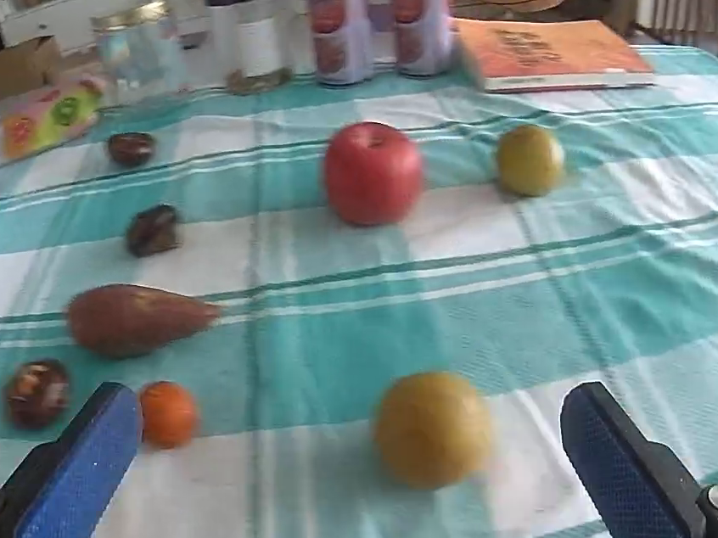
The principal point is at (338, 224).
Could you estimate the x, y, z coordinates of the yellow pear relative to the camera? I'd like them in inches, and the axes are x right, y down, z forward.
(1.2, 3.0, 7.2)
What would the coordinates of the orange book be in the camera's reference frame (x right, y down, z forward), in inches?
(8.6, -7.8, 19.8)
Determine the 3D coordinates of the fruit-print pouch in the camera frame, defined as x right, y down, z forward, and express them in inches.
(-12.7, -5.3, 19.1)
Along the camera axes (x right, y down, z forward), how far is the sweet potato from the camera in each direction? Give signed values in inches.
(-4.2, 1.6, 9.9)
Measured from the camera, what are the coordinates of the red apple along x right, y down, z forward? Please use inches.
(0.6, -1.6, 12.5)
